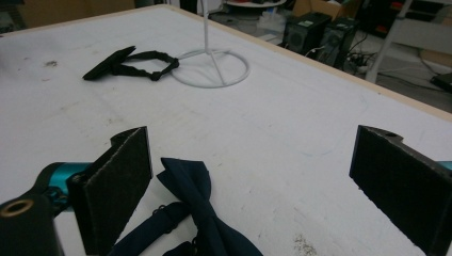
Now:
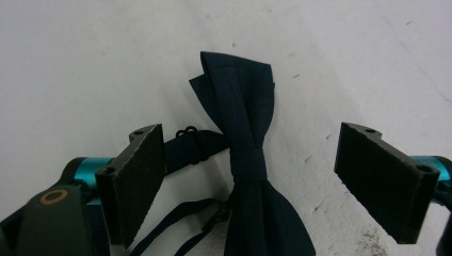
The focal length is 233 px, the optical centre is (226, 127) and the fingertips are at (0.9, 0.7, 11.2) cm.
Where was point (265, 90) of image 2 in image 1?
[203, 173]
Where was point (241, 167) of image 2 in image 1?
[199, 213]
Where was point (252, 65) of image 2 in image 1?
[192, 163]
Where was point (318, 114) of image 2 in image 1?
[240, 180]
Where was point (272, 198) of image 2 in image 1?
[224, 228]
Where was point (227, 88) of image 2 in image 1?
[179, 174]
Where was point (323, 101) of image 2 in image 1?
[240, 173]
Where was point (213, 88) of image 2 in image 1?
[172, 174]
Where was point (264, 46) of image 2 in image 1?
[197, 154]
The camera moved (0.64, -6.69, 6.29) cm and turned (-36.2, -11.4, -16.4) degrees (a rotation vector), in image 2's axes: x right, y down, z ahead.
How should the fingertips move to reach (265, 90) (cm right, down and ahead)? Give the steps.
Same point in image 1: (203, 173)
Lens distortion: small
Without the rotation = (203, 173) rotated by (36.2, 11.4, 16.4) degrees = (260, 18)
Shift in y = 18 - 90 = -72 px
Pixels from centre = 18 - 127 = -109 px
Depth = (focal length * move down - pixels from centre * move ahead) / shift = (233 * (-6.69) - (-109) * 6.29) / (-72) = (-1558.77 - (-685.61)) / (-72) = -873.16 / (-72) = 12.1 cm
Right of the camera = (x - centre x) * depth / focal length = (265 - 226) * 12.1 / 233 = 2.0 cm
Down from the camera = (y - centre y) * depth / focal length = (90 - 127) * 12.1 / 233 = -1.9 cm
Offset = (right, down, depth) - fingertips = (2.0, -1.9, 12.1) - (0.9, 0.7, 11.2) = (1.1, -2.6, 0.9) cm
Would the fingertips close on that exact spot? no
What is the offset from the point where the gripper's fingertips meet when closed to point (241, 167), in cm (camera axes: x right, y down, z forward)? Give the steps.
Same point in image 1: (199, 213)
Lens distortion: small
Without the rotation = (199, 213) rotated by (36.2, 11.4, 16.4) degrees = (245, 58)
Shift in y = 58 - 167 = -109 px
Pixels from centre = 58 - 127 = -69 px
Depth = (focal length * move down - pixels from centre * move ahead) / shift = (233 * (-6.69) - (-69) * 6.29) / (-109) = (-1558.77 - (-434.01)) / (-109) = -1124.76 / (-109) = 10.3 cm
Right of the camera = (x - centre x) * depth / focal length = (241 - 226) * 10.3 / 233 = 0.7 cm
Down from the camera = (y - centre y) * depth / focal length = (167 - 127) * 10.3 / 233 = 1.8 cm
Offset = (right, down, depth) - fingertips = (0.7, 1.8, 10.3) - (0.9, 0.7, 11.2) = (-0.2, 1.1, -0.9) cm
Would the fingertips close on that exact spot? yes
